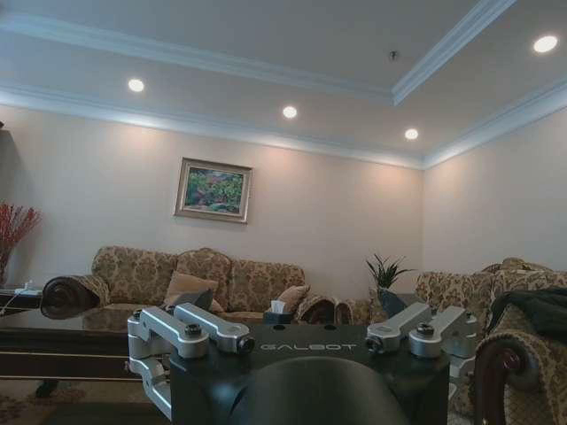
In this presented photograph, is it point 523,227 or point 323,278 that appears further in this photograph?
point 323,278

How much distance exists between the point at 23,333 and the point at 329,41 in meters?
2.642

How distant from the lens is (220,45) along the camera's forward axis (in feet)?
9.238

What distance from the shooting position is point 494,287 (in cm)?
212.2

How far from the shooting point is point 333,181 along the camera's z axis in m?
4.132

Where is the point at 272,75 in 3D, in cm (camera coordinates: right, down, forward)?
(-5.9, -122.9, 304.5)

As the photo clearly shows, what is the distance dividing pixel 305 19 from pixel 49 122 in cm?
279.5

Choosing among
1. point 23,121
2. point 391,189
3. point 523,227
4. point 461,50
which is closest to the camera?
point 461,50

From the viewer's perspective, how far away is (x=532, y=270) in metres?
2.087

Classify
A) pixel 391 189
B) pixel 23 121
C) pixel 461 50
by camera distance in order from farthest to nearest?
pixel 391 189 → pixel 23 121 → pixel 461 50

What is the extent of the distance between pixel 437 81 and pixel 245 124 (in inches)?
79.46

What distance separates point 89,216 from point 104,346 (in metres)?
2.391

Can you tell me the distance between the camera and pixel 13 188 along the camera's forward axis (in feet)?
10.978

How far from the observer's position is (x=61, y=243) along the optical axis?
3.361 meters

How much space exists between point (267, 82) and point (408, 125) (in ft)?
5.342

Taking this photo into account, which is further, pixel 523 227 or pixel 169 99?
pixel 169 99

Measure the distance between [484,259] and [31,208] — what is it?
4.373m

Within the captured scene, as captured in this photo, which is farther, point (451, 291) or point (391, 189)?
point (391, 189)

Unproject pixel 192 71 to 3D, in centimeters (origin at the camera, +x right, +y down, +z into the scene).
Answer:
(-75.0, -125.1, 299.7)

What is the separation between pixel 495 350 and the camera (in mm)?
1339

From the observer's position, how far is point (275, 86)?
123.83 inches

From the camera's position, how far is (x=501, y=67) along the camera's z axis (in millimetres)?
2648

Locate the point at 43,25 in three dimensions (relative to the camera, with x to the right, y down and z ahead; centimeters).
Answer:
(-183.2, -148.2, 267.7)
